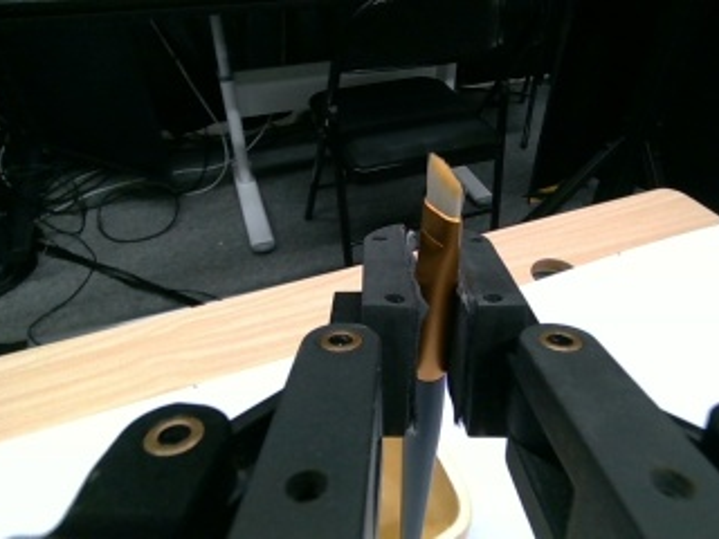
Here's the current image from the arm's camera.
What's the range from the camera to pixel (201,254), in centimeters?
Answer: 146.1 cm
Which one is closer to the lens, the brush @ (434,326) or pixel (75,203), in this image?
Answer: The brush @ (434,326)
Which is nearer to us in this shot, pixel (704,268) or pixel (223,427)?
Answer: Pixel (223,427)
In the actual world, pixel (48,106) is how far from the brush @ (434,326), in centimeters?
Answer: 189.3 cm
